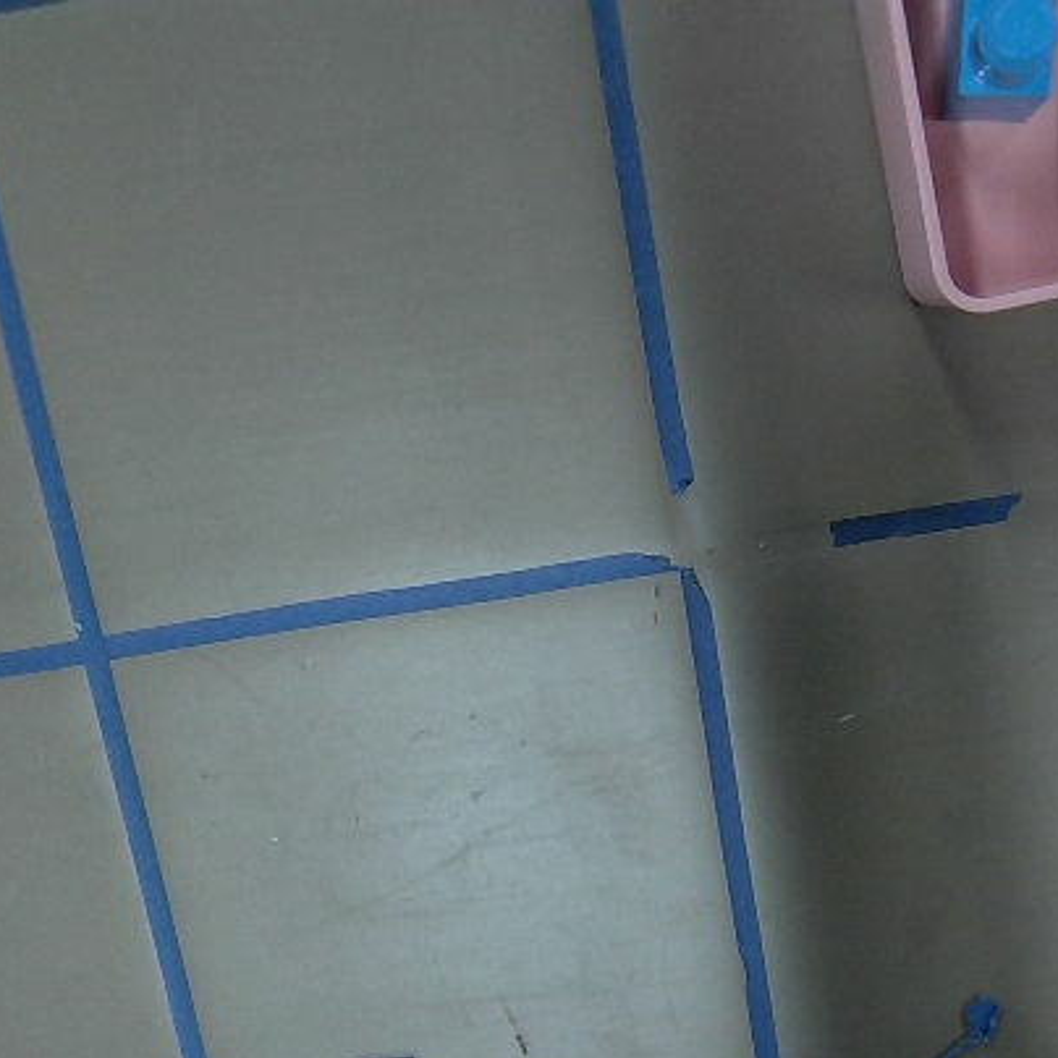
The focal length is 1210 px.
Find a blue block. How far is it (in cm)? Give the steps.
Location: (1006, 40)
Edges: (951, 60), (1054, 60)
Apparent size = 1054 − 951 = 103 px
True size ≈ 3.3 cm
Depth = focal length × true size / apparent size = 1210 × 3.3 / 103 = 38.8 cm
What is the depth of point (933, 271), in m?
0.360
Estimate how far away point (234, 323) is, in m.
0.458
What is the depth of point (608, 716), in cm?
48.8
